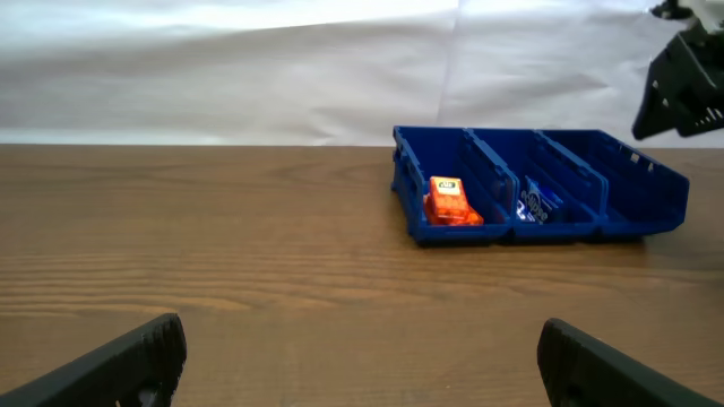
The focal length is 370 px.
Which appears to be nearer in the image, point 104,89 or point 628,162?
point 628,162

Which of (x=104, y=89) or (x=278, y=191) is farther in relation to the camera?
(x=104, y=89)

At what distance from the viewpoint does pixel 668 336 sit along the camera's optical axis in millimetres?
315

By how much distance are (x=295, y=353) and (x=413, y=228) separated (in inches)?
7.10

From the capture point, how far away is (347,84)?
55.3 centimetres

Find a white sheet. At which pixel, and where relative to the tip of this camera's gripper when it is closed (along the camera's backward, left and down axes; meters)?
(226, 68), offset (-0.433, 0.184, -0.233)

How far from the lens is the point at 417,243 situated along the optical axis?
406 millimetres

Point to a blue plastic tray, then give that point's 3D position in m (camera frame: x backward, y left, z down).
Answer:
[654,185], at (-0.412, -0.341, -0.021)

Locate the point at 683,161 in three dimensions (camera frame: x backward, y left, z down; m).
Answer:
(-0.662, -0.601, -0.079)

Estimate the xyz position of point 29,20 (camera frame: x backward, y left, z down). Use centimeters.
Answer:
(-49.1, 43.6, -24.8)

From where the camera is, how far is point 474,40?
533 millimetres

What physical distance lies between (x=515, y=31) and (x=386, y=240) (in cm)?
37.5

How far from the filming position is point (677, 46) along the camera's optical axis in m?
0.310

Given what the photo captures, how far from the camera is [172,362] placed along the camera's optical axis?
0.095 m

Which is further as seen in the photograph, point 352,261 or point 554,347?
point 352,261

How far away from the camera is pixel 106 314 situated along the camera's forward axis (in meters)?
0.301

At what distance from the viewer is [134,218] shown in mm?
417

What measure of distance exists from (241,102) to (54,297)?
35.0cm

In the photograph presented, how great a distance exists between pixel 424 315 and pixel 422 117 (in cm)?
36.4
